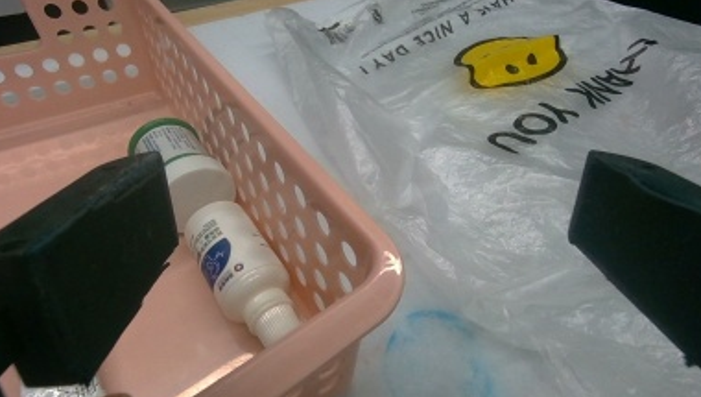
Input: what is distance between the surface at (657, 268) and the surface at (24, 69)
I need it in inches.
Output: About 13.2in
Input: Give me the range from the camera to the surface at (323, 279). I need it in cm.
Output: About 15.1cm
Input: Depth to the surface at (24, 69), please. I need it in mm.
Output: About 255mm
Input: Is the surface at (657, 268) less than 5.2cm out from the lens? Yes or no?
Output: No
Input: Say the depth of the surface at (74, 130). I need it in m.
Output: About 0.271m
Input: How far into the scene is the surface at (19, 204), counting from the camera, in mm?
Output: About 223mm
